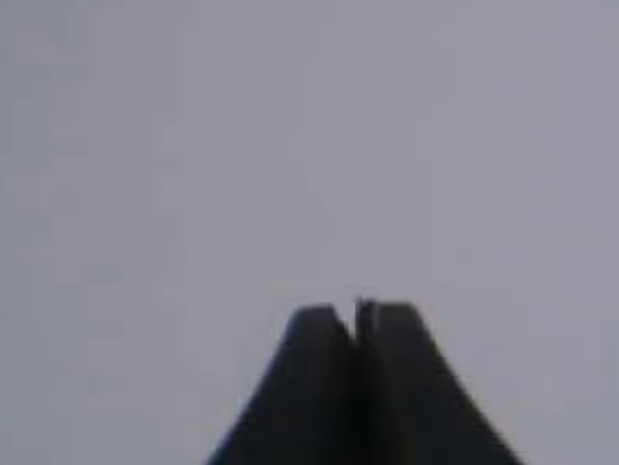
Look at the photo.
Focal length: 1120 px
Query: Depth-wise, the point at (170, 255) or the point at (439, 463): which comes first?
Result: point at (439, 463)
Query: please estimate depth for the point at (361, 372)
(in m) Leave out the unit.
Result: 0.105
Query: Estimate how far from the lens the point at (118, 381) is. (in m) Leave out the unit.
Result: 0.686
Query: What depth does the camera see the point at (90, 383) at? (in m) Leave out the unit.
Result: 0.688
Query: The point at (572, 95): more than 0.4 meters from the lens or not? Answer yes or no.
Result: yes
